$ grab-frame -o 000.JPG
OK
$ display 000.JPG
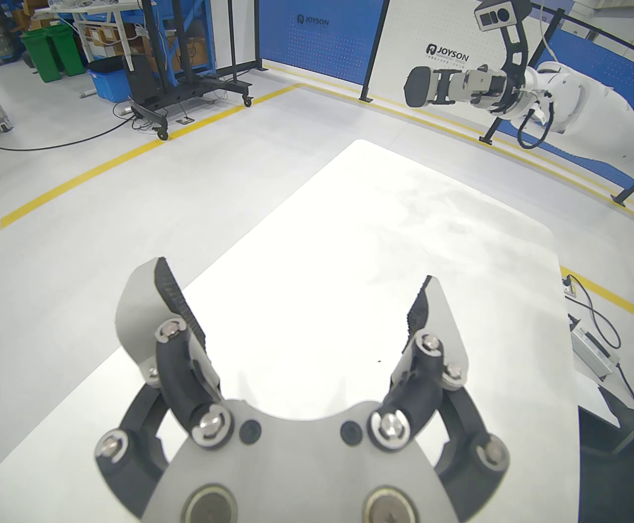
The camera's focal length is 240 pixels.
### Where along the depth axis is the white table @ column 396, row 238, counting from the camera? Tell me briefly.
Roughly 0.5 m from the viewpoint.

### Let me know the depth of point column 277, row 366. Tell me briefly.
Its depth is about 0.3 m.

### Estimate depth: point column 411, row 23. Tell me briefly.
2.1 m.

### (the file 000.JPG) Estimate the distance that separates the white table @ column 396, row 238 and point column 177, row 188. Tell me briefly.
About 1.4 m.

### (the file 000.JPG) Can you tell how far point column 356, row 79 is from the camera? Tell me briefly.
Around 2.7 m.

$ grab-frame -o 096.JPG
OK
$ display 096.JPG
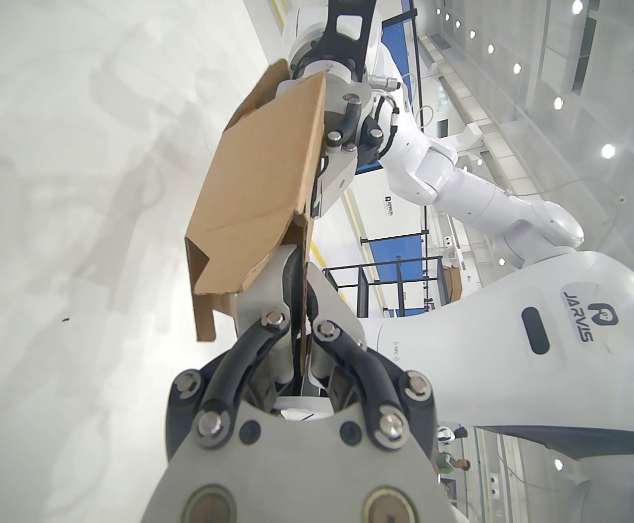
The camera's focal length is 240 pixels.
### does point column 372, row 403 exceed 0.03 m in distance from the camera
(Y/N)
Y

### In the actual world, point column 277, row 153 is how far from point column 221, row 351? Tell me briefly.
roughly 0.3 m

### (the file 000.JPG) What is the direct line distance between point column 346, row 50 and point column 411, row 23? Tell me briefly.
Best guess: 0.7 m.

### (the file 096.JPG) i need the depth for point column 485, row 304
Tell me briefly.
The depth is 0.4 m.

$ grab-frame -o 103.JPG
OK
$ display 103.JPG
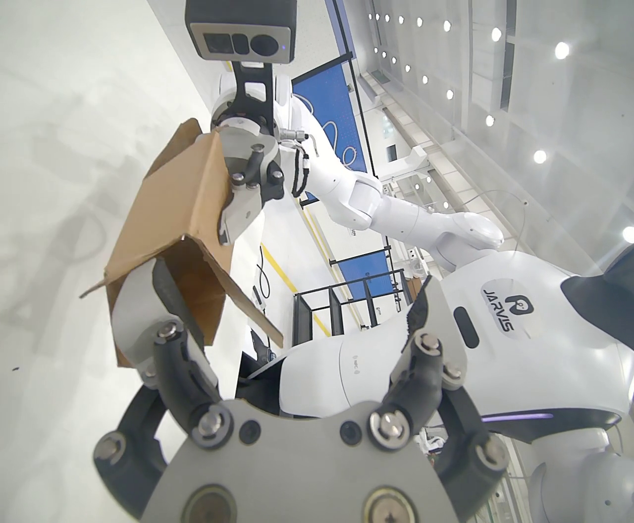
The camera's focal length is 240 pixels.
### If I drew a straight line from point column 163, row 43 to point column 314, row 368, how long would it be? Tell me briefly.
About 0.8 m, straight-line.

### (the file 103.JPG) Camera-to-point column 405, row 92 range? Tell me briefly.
Its depth is about 5.5 m.

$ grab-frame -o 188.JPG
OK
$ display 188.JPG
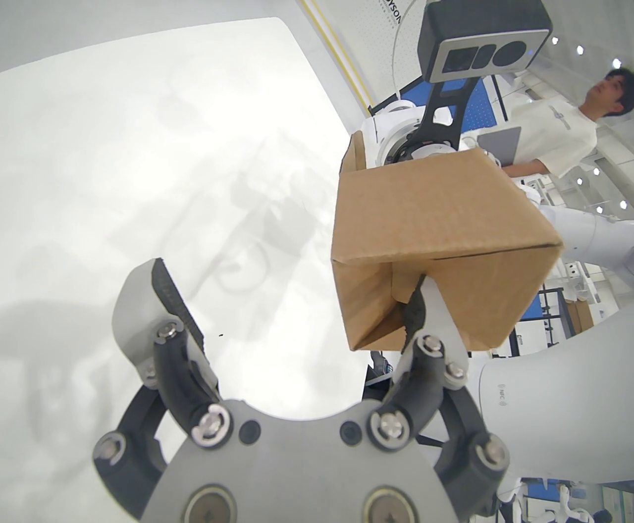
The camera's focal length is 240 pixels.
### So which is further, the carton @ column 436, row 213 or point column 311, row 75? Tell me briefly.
Point column 311, row 75 is farther.

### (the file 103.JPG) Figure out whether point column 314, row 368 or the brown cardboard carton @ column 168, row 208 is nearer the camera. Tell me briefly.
Closer: the brown cardboard carton @ column 168, row 208

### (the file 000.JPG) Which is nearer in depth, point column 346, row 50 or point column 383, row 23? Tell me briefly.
Pretty sure it's point column 383, row 23.

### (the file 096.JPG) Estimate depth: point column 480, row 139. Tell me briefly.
Its depth is about 4.7 m.

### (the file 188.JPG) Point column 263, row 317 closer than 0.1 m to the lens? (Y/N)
N

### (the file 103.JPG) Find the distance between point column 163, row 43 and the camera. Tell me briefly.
It's about 0.4 m away.

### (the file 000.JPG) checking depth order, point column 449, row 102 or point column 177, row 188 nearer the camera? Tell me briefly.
point column 449, row 102

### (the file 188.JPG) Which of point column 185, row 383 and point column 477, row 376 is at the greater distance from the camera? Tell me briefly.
My answer is point column 477, row 376.

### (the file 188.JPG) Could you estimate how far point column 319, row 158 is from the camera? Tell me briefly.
Estimated at 0.5 m.

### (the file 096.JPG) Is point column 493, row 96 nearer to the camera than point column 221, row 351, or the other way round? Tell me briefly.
It's point column 221, row 351.

